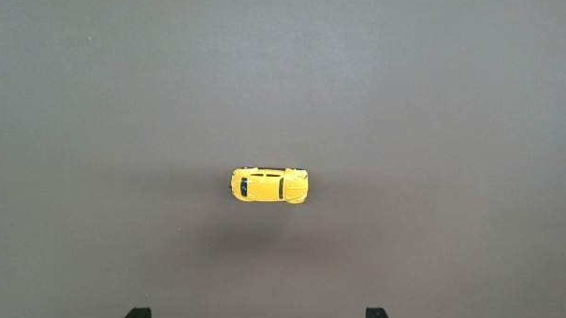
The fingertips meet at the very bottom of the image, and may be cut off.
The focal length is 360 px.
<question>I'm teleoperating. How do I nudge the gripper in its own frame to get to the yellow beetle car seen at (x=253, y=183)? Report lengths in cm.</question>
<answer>Left: 2.7 cm, up: 2.8 cm and forward: 30.3 cm.</answer>
